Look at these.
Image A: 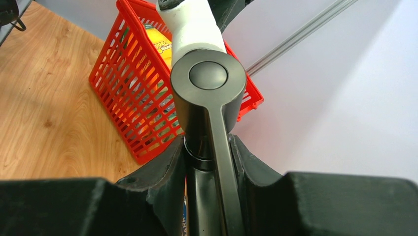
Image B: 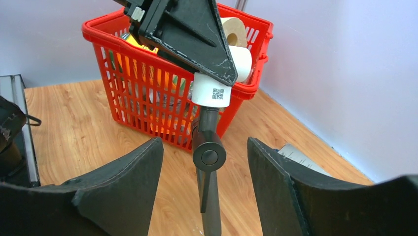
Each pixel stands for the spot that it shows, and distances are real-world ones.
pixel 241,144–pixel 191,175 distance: 6.8 inches
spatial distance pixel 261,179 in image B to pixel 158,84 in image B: 12.4 inches
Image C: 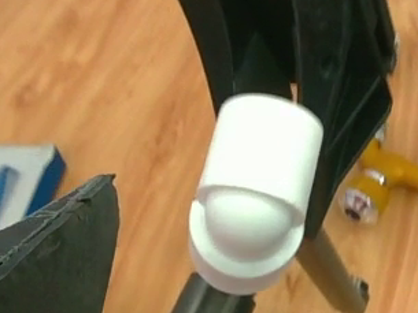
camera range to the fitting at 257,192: 6.6 inches
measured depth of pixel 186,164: 22.5 inches
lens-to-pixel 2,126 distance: 26.0 inches
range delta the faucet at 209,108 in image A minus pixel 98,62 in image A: -15.8 inches
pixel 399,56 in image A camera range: 22.8 inches
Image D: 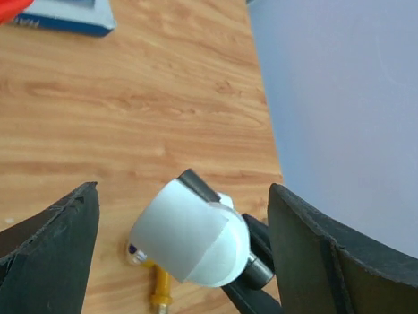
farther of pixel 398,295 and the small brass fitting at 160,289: The small brass fitting at 160,289
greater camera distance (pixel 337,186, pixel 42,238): Pixel 337,186
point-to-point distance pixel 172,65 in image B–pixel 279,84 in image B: 21.7 inches
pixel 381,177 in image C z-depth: 18.8 inches
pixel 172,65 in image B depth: 12.8 inches
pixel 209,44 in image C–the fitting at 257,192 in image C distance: 3.9 inches
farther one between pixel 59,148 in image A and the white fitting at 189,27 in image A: Pixel 59,148 in image A
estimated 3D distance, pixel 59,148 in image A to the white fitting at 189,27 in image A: 15.6 inches
